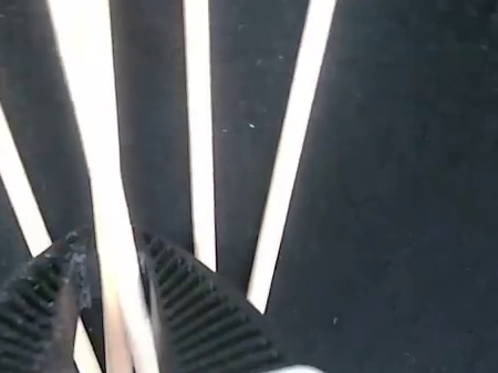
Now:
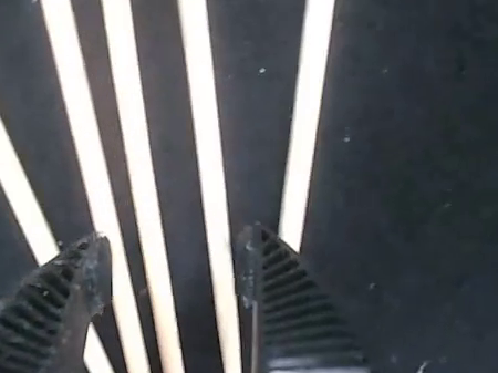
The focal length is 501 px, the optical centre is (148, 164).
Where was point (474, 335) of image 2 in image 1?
[422, 370]
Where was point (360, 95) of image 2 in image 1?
[330, 152]
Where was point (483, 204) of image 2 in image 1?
[432, 252]
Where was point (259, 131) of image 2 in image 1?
[241, 178]
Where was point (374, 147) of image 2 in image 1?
[340, 198]
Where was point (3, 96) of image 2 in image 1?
[18, 135]
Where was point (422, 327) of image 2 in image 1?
[376, 360]
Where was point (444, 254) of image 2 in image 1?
[397, 295]
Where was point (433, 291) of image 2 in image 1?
[386, 328]
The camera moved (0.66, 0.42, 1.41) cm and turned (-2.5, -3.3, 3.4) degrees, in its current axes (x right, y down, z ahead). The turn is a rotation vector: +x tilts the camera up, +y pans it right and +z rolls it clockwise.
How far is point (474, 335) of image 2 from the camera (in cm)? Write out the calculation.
Match in image 1: (422, 370)
Lens distortion: small
Without the rotation = (422, 370) rotated by (2.5, 3.3, -3.4) degrees = (467, 334)
Disparity in x = 467 − 474 = -7 px, too small to triangulate
Depth ≈ 15.8 cm
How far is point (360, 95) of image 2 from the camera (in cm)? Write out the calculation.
Match in image 1: (330, 152)
Lens distortion: small
Without the rotation = (330, 152) rotated by (2.5, 3.3, -3.4) degrees = (362, 118)
Disparity in y = 118 − 95 = 23 px
Pixels from centre = 118 − 164 = -46 px
Depth = (focal length × move down − pixels from centre × move ahead) ÷ disparity = (501 × 0.42 − (-46) × 1.41) ÷ 23 = (210.42 − (-64.86)) ÷ 23 = 275.28 ÷ 23 = 12.0 cm
